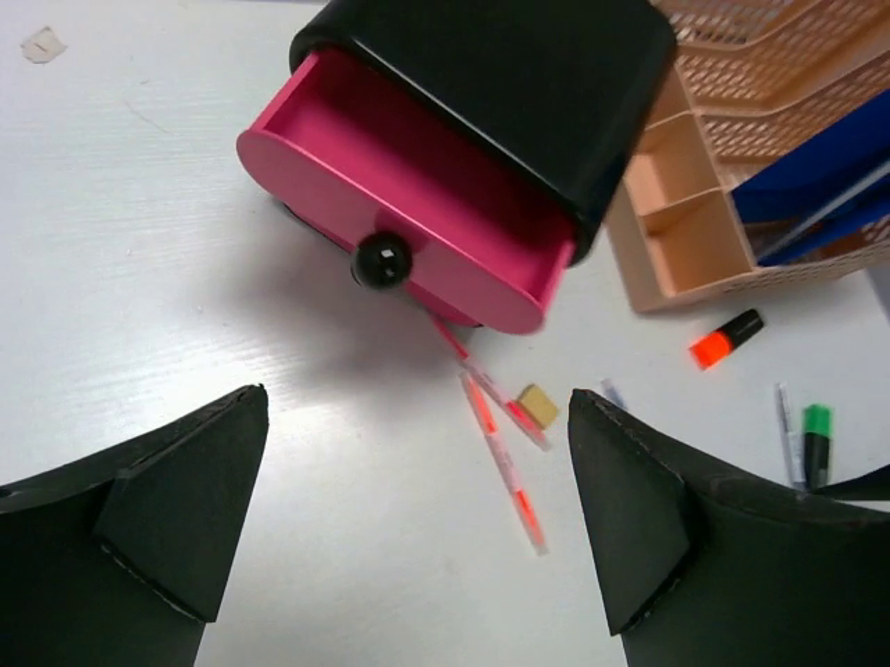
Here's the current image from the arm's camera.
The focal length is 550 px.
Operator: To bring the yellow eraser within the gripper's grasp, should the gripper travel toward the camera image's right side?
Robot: Yes
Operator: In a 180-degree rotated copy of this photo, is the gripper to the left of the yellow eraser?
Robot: No
